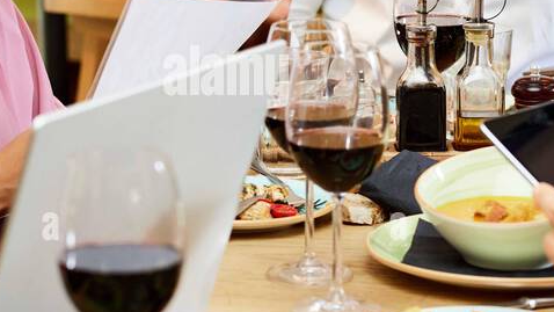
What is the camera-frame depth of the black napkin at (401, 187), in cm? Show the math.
Opposite edges: (405, 150), (386, 216)
Real size parallel to the image plane ≈ 8.0 cm
Apparent size = √((405 − 386)² + (216 − 150)²) = 69 px
Focal length ≈ 1670 px
Depth = focal length × real size / apparent size = 1670 × 8.0 / 69 = 193.6 cm
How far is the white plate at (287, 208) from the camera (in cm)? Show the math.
Opposite edges: (239, 203), (330, 207)
Real size parallel to the image plane ≈ 10.0 cm
Apparent size = √((330 − 239)² + (207 − 203)²) = 91 px
Depth = focal length × real size / apparent size = 1670 × 10.0 / 91 = 183.5 cm
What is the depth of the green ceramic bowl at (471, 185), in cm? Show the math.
Opposite edges: (440, 161), (545, 268)
Real size parallel to the image plane ≈ 14.6 cm
Apparent size = √((545 − 440)² + (268 − 161)²) = 150 px
Depth = focal length × real size / apparent size = 1670 × 14.6 / 150 = 162.5 cm
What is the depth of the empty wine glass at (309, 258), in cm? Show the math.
Opposite edges: (299, 20), (297, 284)
Real size parallel to the image plane ≈ 26.1 cm
Apparent size = √((299 − 297)² + (284 − 20)²) = 264 px
Depth = focal length × real size / apparent size = 1670 × 26.1 / 264 = 165.1 cm
